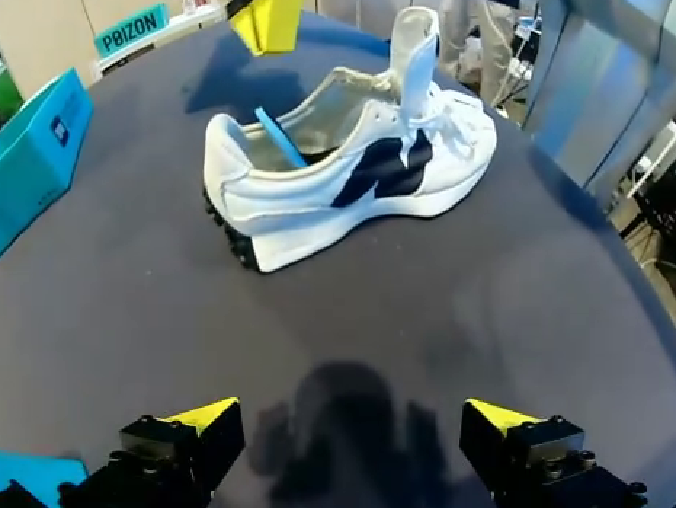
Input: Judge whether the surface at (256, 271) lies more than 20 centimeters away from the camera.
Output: yes
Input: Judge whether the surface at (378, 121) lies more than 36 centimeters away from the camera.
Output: no
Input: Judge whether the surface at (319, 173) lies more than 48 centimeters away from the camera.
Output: no
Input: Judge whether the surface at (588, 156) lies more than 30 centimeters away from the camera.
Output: yes
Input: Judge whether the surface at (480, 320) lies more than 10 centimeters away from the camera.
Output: yes
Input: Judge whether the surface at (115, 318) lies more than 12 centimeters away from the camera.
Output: yes
